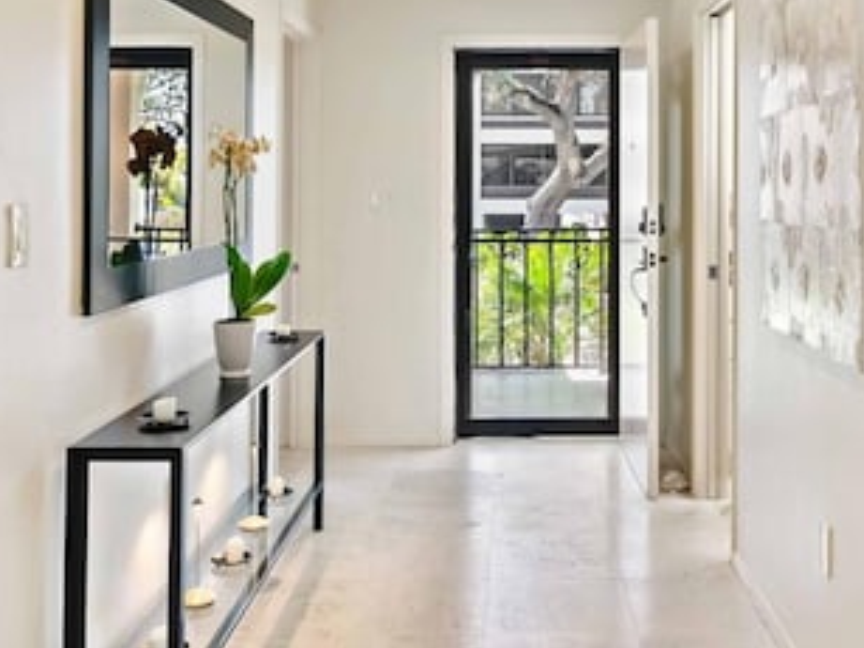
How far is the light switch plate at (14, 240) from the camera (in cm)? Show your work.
Edges: (16, 202), (16, 269)
True span: about 12.7 cm
Span in the image = 269 - 202 = 67 px
Focal length: about 1060 px
Distance = focal length * true span / span in the image = 1060 * 12.7 / 67 = 200.9 cm
